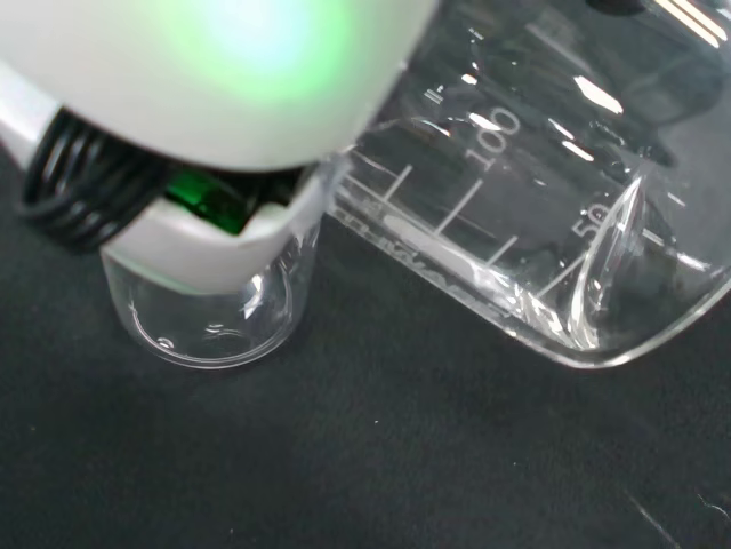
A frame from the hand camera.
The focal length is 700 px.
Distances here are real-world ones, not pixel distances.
How far is it from the point at 639,484 over to the point at 691,436?
Roughly 2.8 centimetres.
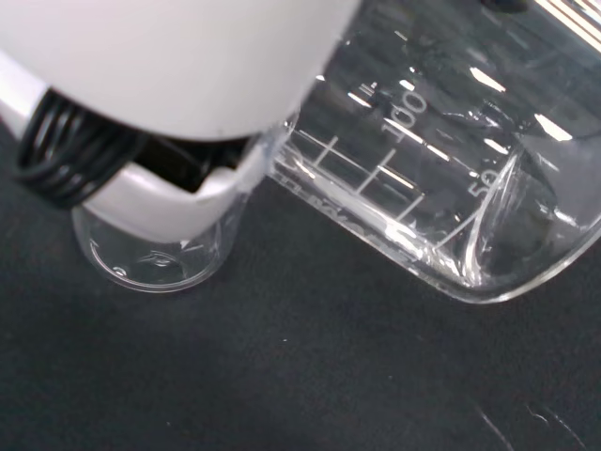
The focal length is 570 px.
How far is it from the point at 555,383 over to the point at 416,313?
Roughly 6.6 centimetres.
